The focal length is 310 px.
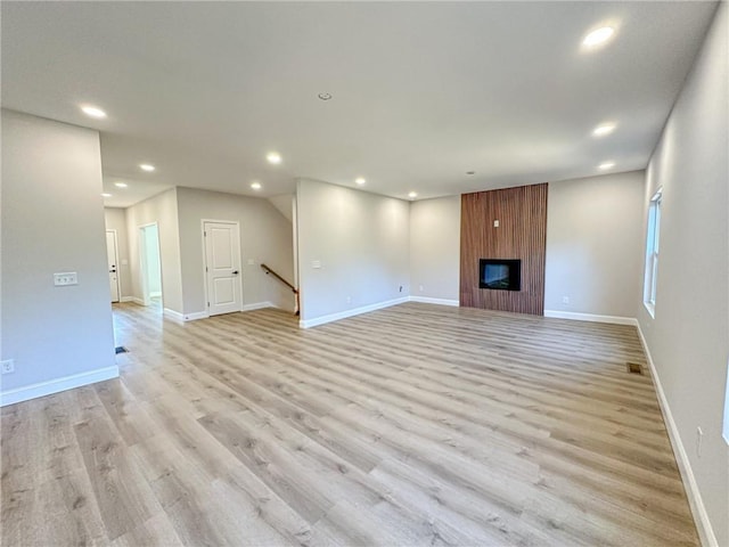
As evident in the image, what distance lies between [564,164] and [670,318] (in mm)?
3179

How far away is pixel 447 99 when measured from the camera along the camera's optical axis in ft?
8.81

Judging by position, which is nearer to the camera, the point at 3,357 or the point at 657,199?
the point at 3,357

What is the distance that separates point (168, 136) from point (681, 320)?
198 inches

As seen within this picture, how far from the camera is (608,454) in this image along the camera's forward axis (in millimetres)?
2082

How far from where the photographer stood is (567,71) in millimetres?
2271

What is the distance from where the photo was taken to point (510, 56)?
2.08 metres

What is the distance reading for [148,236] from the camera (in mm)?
8961

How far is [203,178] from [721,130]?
626cm

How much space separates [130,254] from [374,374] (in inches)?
347

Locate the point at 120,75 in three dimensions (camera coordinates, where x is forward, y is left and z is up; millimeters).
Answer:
(2291, 1832, 1482)

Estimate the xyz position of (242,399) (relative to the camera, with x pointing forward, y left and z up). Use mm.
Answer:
(2930, 1174, -1207)

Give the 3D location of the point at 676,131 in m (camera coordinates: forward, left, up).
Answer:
(2.69, -2.74, 1.25)

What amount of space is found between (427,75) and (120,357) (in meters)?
4.99

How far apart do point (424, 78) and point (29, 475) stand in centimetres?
385

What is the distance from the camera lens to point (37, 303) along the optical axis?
2.99m

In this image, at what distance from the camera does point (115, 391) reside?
3133mm

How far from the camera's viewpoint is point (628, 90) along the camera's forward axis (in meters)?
2.55

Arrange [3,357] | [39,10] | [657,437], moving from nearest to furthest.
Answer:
[39,10] < [657,437] < [3,357]

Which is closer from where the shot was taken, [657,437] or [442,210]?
[657,437]

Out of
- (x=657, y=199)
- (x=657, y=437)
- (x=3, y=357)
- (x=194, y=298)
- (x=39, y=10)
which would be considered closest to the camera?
(x=39, y=10)

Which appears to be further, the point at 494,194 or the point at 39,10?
the point at 494,194

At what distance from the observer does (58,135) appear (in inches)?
121
